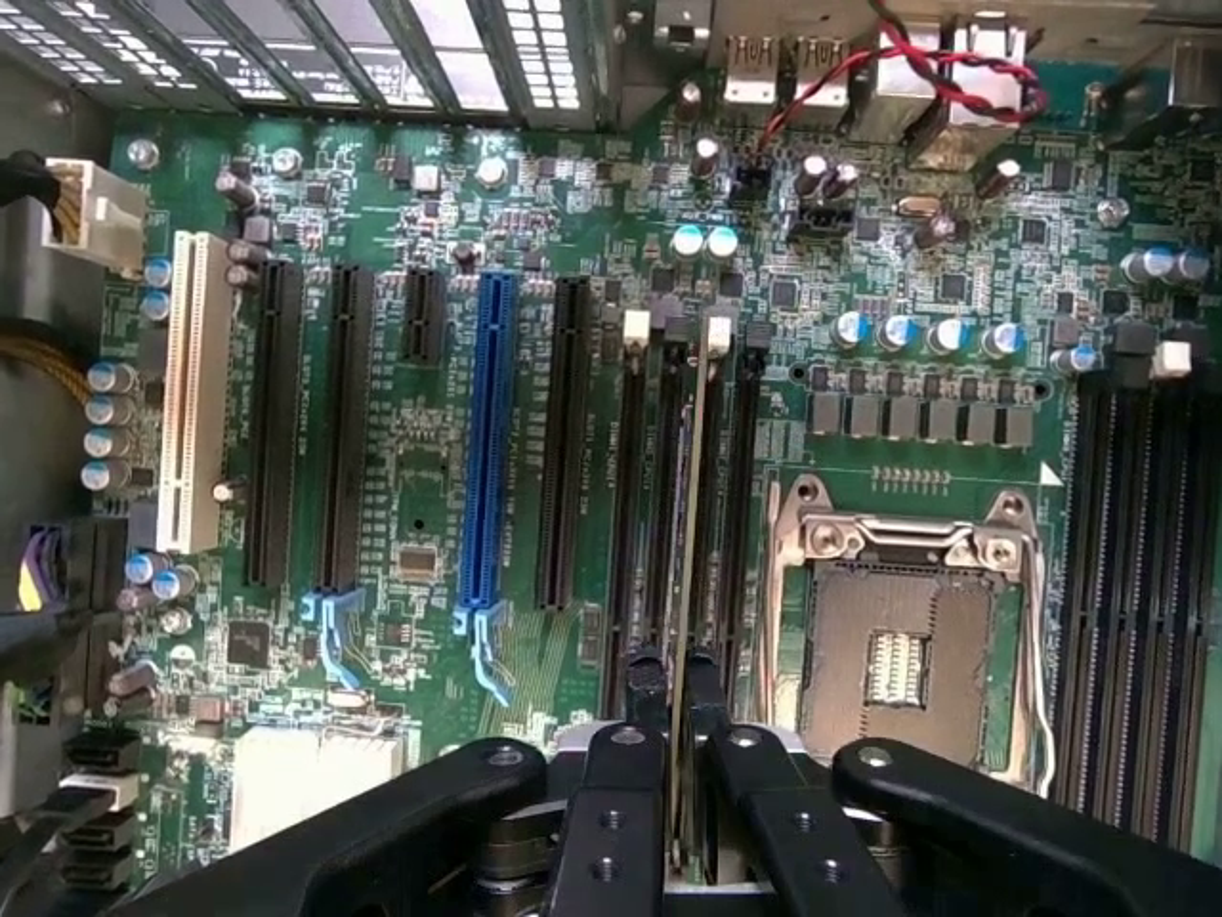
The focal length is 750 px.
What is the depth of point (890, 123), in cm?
19.3
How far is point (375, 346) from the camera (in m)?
0.211
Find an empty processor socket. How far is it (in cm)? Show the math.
Pixel: (898, 648)
Edge pixels: (808, 659), (985, 674)
Apparent span = √((985 - 808)² + (674 - 659)²) = 178 px
Real span ≈ 4.8 cm
Distance = focal length × real span / apparent span = 750 × 4.8 / 178 = 20.2 cm
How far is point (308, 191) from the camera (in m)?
0.209
